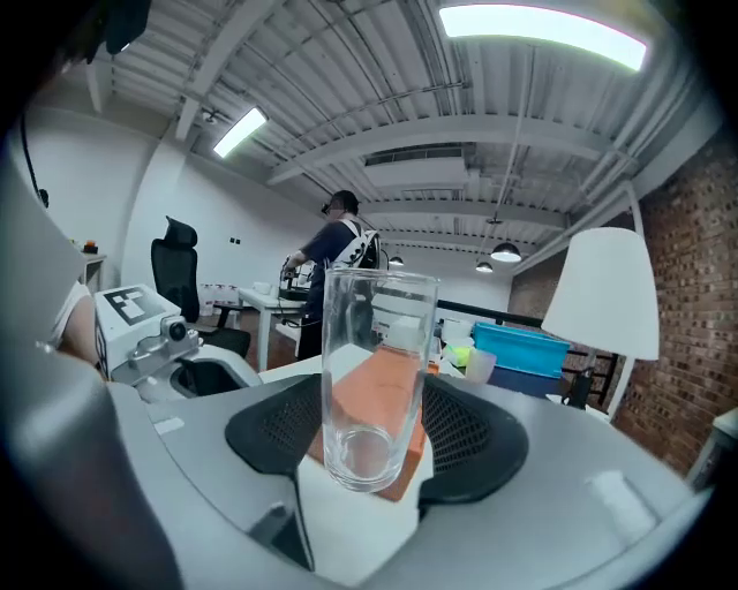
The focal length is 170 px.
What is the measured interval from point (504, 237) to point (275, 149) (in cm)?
563.8

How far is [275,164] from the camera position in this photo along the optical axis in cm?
279.2

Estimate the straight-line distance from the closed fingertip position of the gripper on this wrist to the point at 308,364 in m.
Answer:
0.360

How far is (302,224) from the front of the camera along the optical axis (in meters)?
4.130

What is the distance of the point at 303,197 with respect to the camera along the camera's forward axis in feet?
12.838

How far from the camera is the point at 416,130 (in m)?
1.526

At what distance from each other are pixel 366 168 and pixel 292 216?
2.377 metres

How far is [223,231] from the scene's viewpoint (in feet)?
8.533

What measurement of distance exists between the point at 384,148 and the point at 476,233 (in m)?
3.609

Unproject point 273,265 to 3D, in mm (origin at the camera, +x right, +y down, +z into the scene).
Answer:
(-2257, -580, 3717)

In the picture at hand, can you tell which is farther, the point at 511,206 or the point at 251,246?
the point at 251,246

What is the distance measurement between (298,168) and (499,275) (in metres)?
5.911

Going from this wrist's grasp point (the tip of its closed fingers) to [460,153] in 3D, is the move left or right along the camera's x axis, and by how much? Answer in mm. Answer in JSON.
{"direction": "right", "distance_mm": 1109}

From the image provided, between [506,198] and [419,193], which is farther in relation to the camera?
[419,193]

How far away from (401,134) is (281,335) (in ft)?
10.742

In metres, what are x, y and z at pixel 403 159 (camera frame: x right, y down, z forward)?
(0.435, -1.790, 2.029)

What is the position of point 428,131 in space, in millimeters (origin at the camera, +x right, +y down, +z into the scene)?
(628, -1743, 1463)

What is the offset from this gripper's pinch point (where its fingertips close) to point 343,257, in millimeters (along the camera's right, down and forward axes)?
(-155, -244, 878)

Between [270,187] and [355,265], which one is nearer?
[355,265]

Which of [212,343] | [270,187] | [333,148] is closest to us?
[212,343]

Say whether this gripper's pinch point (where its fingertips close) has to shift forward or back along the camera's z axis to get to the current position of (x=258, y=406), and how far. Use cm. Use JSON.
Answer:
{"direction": "back", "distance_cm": 5.6}

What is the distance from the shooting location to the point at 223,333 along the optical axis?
0.997m

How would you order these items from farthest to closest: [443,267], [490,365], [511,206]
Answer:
[443,267] > [511,206] > [490,365]

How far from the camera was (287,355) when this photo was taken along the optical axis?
6.760ft

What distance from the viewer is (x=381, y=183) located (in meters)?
2.641

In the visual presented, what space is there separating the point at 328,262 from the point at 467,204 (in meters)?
3.321

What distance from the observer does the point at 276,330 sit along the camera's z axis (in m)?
2.722
